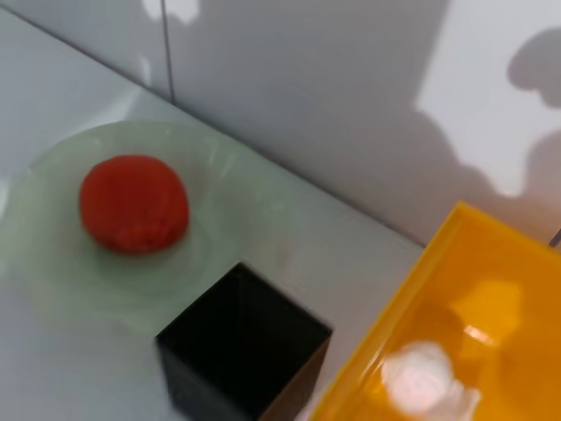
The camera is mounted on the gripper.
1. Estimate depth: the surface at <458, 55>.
358 mm
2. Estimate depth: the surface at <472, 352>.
419 mm
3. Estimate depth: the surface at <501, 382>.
405 mm
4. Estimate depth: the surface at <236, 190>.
471 mm
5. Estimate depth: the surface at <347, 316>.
429 mm
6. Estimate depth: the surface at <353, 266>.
462 mm
